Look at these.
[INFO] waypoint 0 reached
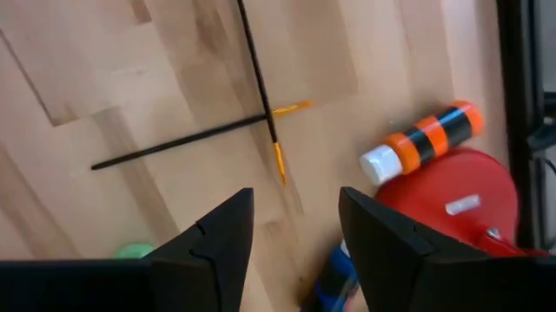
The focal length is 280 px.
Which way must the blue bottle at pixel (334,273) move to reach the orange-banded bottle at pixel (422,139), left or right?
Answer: right
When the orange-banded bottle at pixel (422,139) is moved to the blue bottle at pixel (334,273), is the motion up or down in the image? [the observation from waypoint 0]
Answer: down
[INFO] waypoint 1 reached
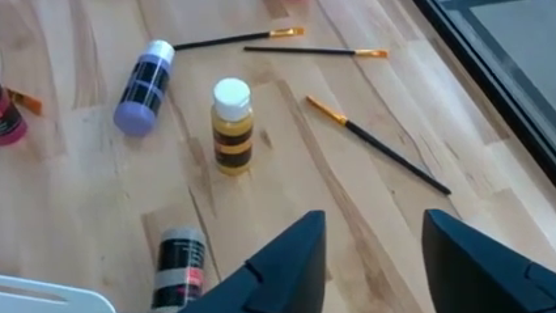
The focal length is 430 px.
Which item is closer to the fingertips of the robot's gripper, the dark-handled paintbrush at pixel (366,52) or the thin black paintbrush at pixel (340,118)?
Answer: the thin black paintbrush
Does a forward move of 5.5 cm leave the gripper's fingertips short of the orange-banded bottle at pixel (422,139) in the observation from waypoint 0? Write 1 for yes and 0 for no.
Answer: 1
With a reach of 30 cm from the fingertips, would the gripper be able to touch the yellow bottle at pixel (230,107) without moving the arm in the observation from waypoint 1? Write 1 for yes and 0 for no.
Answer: 1
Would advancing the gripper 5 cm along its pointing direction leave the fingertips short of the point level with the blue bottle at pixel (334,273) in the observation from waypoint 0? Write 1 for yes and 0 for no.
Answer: 1
